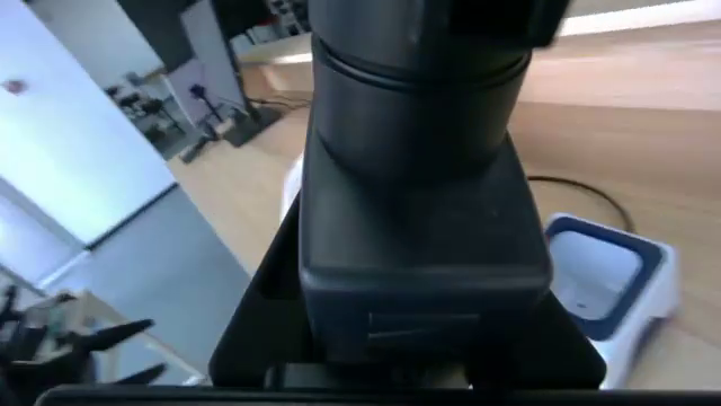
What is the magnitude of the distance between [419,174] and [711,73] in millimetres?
521

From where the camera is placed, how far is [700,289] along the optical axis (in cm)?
29.4

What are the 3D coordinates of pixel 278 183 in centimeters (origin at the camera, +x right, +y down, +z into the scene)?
(-17.9, -4.6, 83.5)

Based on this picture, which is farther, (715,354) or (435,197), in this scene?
(715,354)

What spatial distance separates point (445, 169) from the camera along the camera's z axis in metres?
0.066

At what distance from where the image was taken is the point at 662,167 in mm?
398

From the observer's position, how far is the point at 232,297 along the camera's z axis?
1985 mm

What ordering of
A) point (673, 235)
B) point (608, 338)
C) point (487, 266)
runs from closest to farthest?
point (487, 266) < point (608, 338) < point (673, 235)

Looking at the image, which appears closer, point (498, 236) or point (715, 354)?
point (498, 236)

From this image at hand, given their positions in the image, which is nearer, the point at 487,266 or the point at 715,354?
the point at 487,266

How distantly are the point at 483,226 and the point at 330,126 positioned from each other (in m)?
0.033

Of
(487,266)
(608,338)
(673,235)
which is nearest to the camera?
(487,266)

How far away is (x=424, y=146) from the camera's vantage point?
6.2 cm

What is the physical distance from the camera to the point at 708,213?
1.113 ft

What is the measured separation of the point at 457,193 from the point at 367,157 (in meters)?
0.018

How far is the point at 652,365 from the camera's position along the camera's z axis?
26.8 centimetres

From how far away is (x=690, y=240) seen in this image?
327mm

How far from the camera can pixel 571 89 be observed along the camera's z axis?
1.756ft

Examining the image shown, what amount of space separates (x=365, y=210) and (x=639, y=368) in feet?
1.033

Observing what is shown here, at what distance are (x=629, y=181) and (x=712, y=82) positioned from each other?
5.59 inches

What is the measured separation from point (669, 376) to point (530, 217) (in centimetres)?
29.7

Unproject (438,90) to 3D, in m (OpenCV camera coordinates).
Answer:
(0.012, -0.017, 0.056)

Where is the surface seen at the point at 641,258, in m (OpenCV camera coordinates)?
(0.201, 0.039, 0.257)
